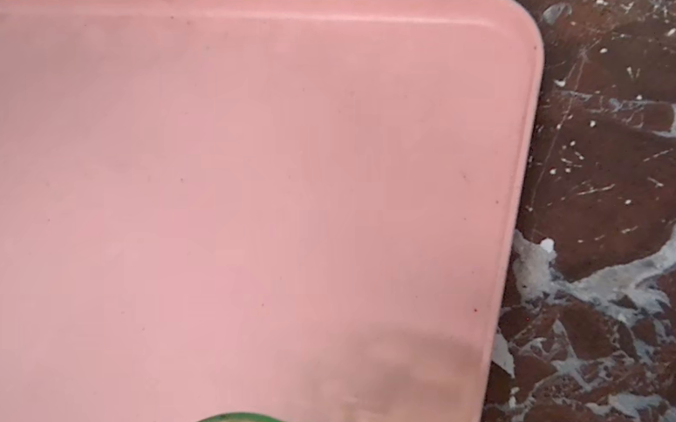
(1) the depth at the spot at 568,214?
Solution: 0.228 metres, roughly.
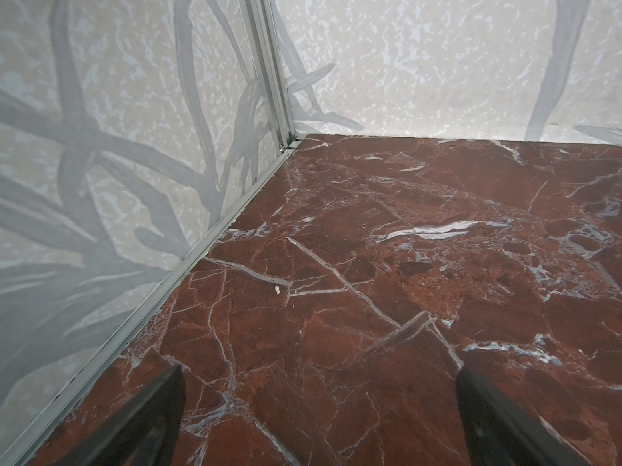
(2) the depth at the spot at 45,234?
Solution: 0.242 metres, roughly.
